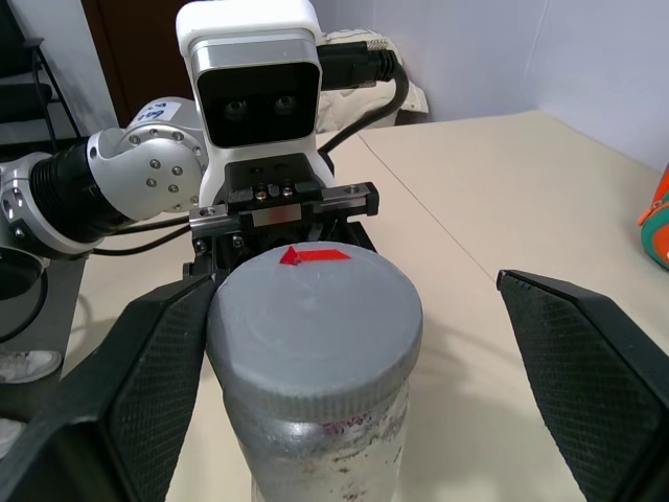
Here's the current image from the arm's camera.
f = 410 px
How wide do my fingers need to spread to hold the grey lid at (315, 340)?
Options: 45mm | 15mm | 26mm | 76mm
-> 45mm
